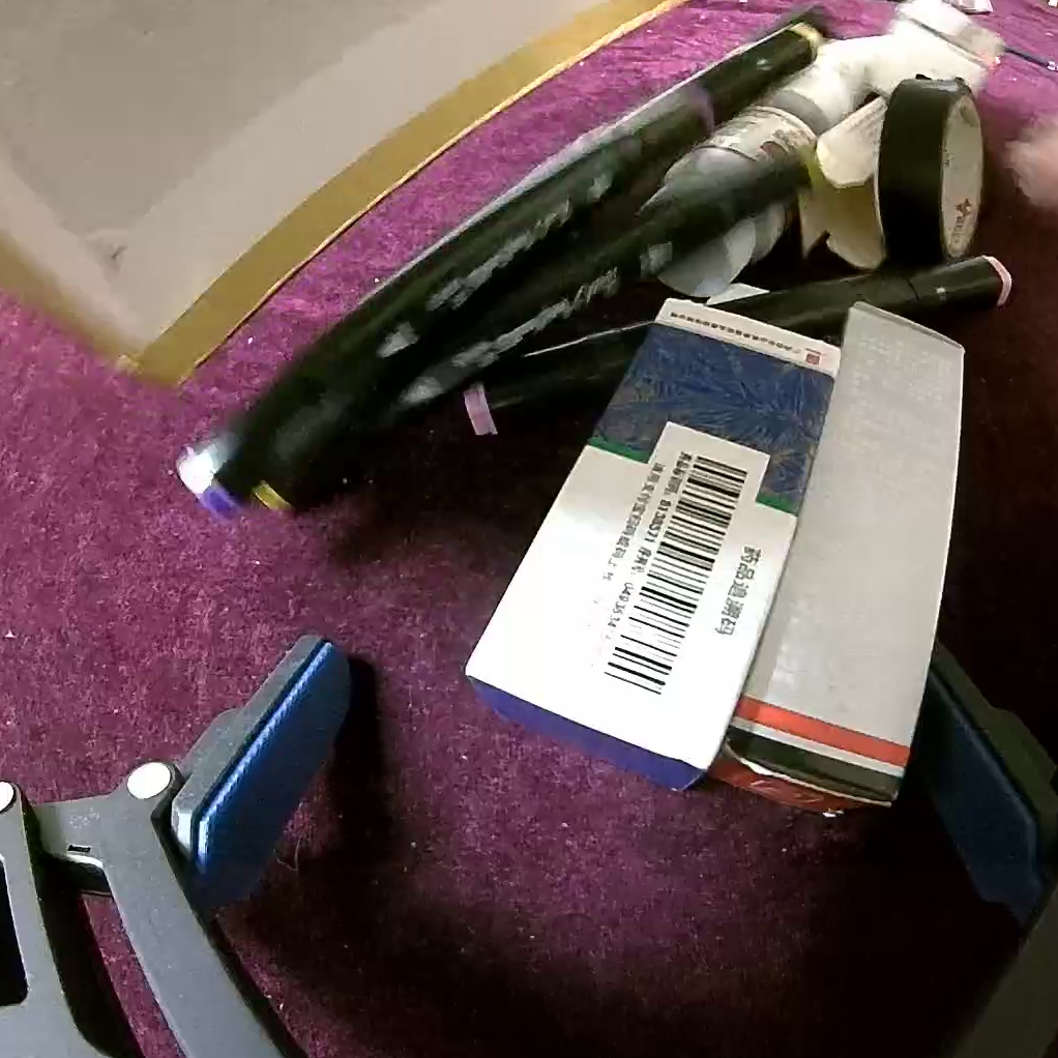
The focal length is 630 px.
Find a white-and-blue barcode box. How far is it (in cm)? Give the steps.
Location: (660, 552)
Edge pixels: (560, 491), (779, 581)
Size in the image = √((779 - 560)² + (581 - 491)²) = 237 px
Actual size ≈ 3.5 cm
Depth = focal length × actual size / size in the image = 630 × 3.5 / 237 = 9.3 cm
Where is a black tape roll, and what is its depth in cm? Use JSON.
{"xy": [930, 177], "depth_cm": 13.5}
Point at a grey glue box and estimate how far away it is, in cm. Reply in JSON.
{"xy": [868, 529], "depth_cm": 9.7}
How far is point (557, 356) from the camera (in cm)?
13.8
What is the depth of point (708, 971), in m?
0.08
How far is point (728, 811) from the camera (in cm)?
10.0
